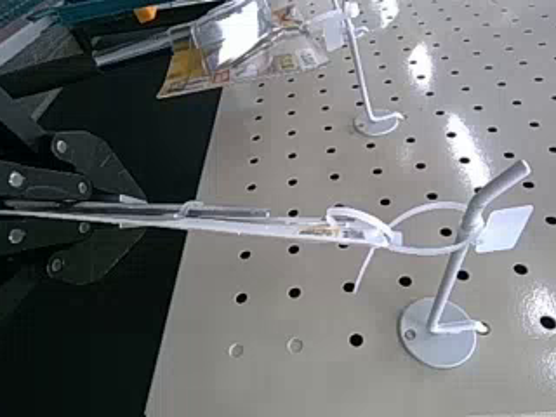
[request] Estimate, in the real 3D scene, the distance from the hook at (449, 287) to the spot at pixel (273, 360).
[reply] 8.8 centimetres
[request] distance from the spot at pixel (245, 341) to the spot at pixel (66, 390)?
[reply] 9.2 centimetres
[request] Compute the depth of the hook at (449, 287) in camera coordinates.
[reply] 13.7 centimetres
